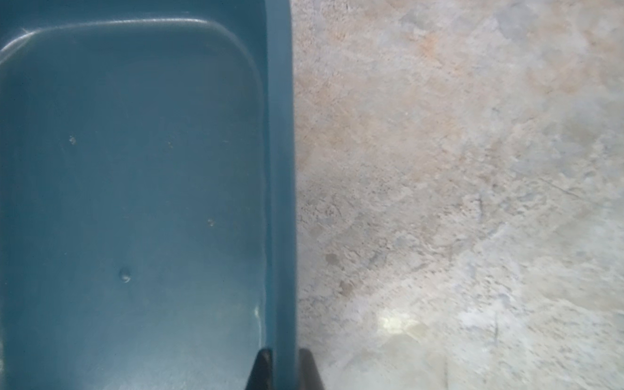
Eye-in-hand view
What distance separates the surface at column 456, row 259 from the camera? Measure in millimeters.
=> I'd say 140 millimeters.
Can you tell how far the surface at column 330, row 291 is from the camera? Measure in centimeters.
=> 14.1 centimeters from the camera.
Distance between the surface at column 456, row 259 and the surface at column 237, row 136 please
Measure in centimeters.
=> roughly 10.5 centimeters
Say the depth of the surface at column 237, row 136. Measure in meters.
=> 0.133 meters or so.
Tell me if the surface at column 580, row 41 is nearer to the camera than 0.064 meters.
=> No
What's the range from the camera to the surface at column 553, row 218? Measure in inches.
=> 5.5 inches or so.
